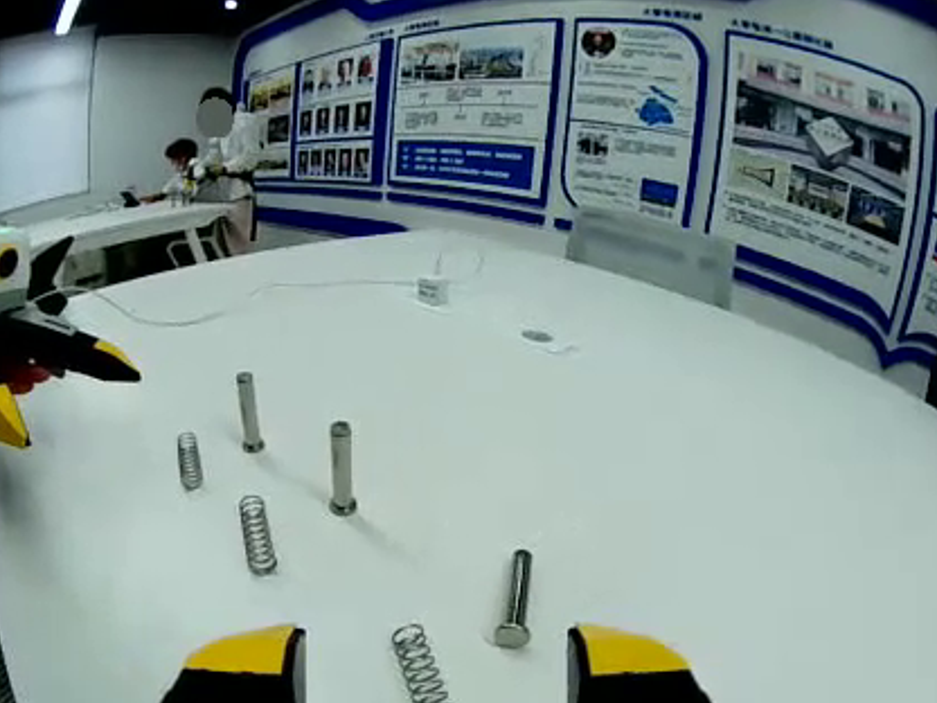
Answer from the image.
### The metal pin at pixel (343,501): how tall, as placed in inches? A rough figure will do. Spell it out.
two inches

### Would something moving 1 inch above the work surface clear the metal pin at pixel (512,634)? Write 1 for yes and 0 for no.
1

